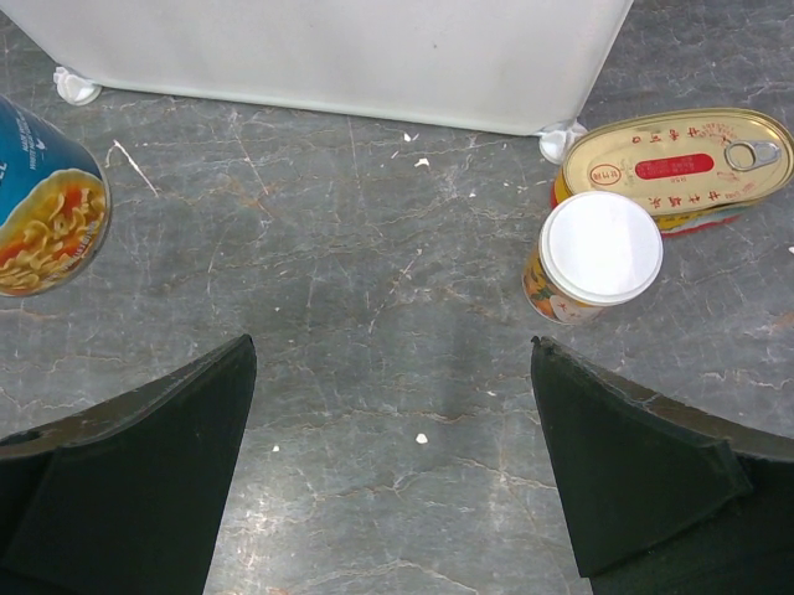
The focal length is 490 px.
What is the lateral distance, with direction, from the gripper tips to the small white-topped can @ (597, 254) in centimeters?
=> right 11 centimeters
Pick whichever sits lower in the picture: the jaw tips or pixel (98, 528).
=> pixel (98, 528)
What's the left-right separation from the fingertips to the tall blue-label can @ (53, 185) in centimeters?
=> left 14 centimeters
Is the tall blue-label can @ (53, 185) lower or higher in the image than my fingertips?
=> higher
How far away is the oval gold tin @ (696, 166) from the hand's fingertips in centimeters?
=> ~27 centimeters
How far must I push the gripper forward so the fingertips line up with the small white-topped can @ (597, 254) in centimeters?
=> ~11 centimeters
